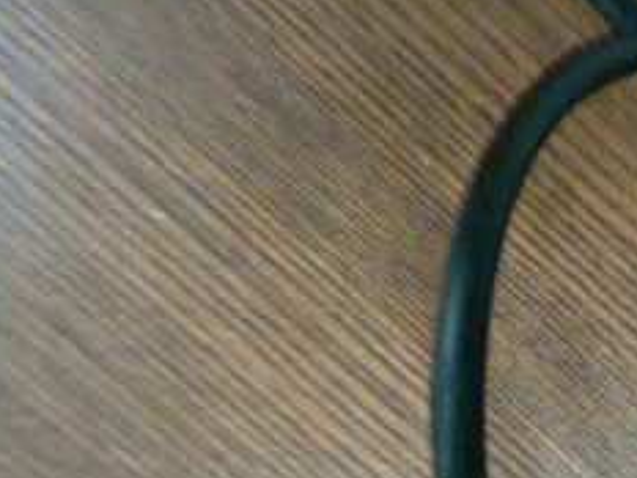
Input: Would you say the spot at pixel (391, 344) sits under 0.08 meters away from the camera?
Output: nope
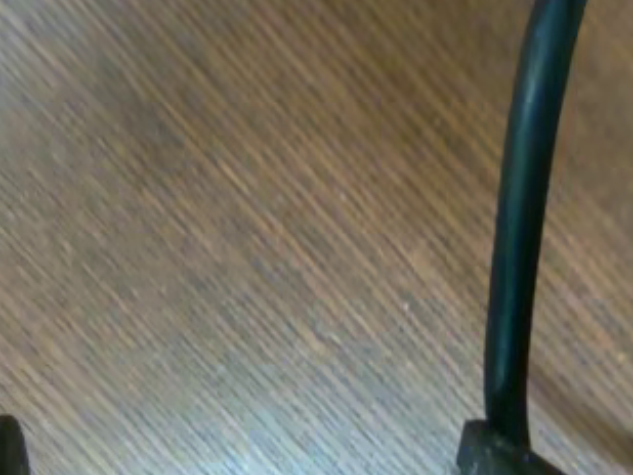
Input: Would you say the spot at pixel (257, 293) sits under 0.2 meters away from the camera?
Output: yep
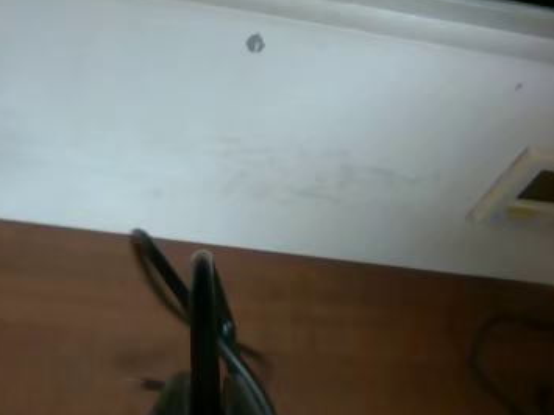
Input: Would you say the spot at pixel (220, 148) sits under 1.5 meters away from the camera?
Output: yep
